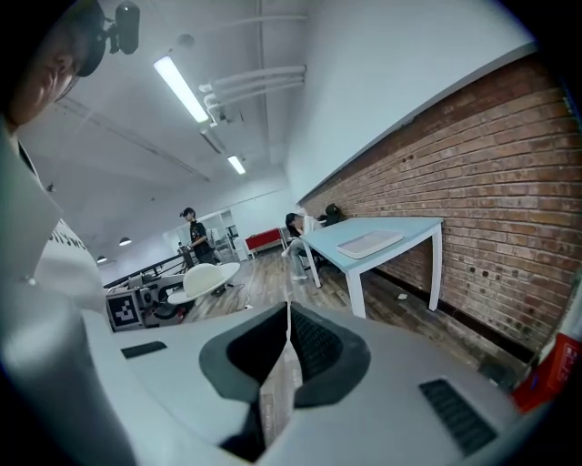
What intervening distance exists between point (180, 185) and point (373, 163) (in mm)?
6114

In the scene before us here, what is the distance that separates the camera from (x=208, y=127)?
1738 mm

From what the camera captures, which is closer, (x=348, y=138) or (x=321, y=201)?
(x=348, y=138)

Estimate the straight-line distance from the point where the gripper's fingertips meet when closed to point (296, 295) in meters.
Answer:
1.878

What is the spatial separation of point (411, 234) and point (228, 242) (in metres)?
5.614

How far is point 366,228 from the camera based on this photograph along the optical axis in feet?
3.483

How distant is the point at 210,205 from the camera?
483.3 centimetres

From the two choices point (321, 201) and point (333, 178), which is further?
point (321, 201)

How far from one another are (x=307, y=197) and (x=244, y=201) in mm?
2553

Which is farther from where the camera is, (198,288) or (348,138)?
(348,138)

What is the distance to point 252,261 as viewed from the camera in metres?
4.360

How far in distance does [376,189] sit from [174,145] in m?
3.995

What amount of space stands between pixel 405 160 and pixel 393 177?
0.654 ft

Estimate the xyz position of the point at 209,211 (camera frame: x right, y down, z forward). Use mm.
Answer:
(-3095, -919, 4854)

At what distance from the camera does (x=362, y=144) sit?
101.0cm

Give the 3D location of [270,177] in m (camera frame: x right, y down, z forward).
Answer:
(-0.728, -2.241, 5.019)

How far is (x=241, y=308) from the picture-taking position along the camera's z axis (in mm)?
1837

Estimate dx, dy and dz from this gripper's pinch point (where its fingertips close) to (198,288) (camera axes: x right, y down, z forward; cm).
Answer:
(-16.9, 5.1, 12.2)

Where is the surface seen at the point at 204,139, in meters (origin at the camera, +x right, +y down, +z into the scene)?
(-1.984, -2.225, 2.512)

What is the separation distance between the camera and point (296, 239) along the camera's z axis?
2.035 m

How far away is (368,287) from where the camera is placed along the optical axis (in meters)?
1.417

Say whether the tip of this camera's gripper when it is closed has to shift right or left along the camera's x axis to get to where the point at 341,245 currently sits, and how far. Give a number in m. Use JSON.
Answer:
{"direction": "right", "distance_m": 0.323}

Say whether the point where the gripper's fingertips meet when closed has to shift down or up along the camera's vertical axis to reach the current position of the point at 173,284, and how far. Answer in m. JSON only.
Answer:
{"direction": "down", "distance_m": 0.052}

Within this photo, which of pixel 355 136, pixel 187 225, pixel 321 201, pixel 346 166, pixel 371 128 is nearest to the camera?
pixel 371 128

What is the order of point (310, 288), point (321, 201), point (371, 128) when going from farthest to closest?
point (321, 201) → point (310, 288) → point (371, 128)

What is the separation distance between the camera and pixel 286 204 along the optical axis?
515.1cm

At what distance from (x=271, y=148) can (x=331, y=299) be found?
4171 millimetres
